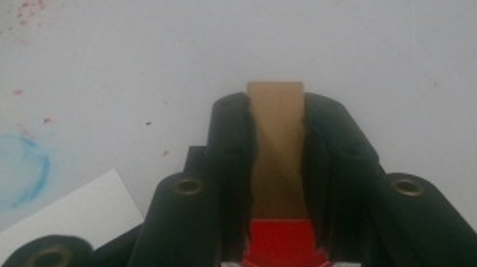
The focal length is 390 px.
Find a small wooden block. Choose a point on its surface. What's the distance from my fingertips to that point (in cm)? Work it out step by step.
Where the fingertips would meet: at (273, 145), depth ≈ 11.2 cm
Small wooden block: at (276, 98), depth ≈ 10.3 cm
Forward = object depth - fingertip depth = 10.3 - 11.2 = -0.9 cm
Right of the fingertips ≈ 0.0 cm
Down from the fingertips ≈ -1.3 cm
Straight-line distance = √(forward² + right² + down²) = √((-0.9)² + 0.0² + (-1.3)²) = 1.6 cm
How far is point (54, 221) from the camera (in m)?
0.188
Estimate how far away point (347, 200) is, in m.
0.078
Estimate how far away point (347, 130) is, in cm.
8.9
